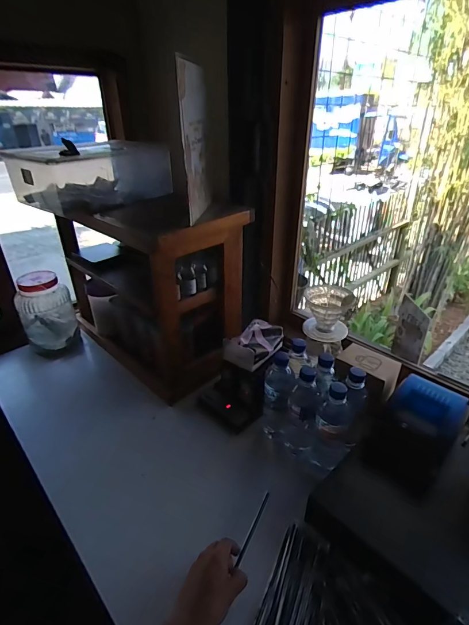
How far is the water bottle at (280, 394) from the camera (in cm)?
76.7
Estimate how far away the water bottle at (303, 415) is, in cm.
72.2
